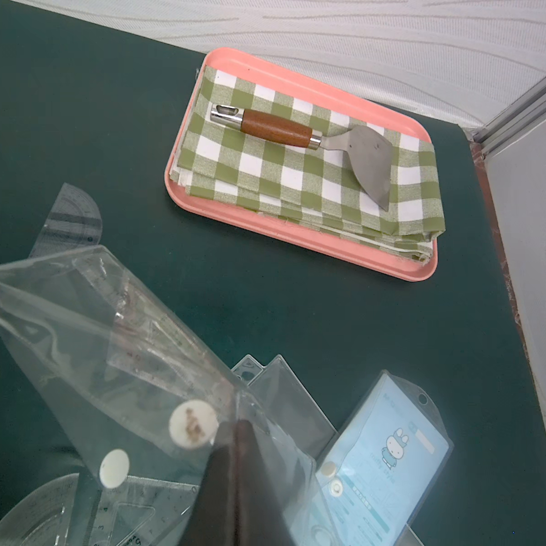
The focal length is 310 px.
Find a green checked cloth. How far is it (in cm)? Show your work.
Position in the image: (297, 184)
Edge pixels: (187, 126), (443, 214)
Size in the image = sqrt((443 - 187)**2 + (214 - 126)**2) = 271 px
True size ~ 29.9 cm
Distance = focal length * true size / size in the image = 310 * 29.9 / 271 = 34.2 cm
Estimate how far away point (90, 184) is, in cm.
30.1
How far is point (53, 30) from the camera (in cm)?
35.3
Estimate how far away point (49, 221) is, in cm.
28.0
